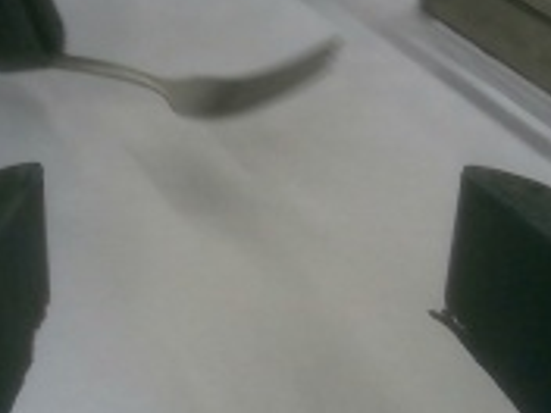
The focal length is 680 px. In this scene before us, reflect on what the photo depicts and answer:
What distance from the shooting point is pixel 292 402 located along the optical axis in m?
0.20

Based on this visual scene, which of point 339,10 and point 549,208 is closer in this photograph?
point 549,208

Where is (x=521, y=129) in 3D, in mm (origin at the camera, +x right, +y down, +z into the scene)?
(91, -29, 266)

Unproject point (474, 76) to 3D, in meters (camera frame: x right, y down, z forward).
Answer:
(0.079, -0.053, 0.285)

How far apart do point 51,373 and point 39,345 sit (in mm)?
11

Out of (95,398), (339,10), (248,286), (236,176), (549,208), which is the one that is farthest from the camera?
(339,10)

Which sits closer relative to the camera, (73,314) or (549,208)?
(549,208)

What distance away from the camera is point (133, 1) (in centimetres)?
32.4

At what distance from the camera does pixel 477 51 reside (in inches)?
11.54

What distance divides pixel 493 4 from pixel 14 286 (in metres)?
0.24

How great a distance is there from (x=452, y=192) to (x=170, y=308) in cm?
10.6

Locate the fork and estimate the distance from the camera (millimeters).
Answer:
(151,76), 288 millimeters

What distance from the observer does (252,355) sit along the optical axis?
0.695ft

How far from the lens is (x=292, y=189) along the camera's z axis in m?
0.25

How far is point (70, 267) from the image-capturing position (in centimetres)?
23.2

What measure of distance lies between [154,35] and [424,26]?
0.12 metres

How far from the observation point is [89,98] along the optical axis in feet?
0.93

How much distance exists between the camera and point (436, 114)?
272mm
